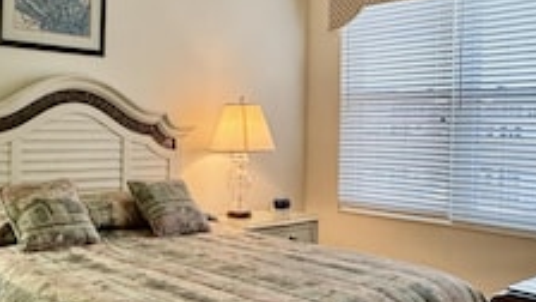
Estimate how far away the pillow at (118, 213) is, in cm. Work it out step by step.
Edges: (81, 192), (146, 229)
Physical size ≈ 39.1 cm
Size in the image = √((146 - 81)² + (229 - 192)²) = 75 px
Focal length ≈ 660 px
Distance from the camera = focal length · physical size / size in the image = 660 · 39.1 / 75 = 344.1 cm
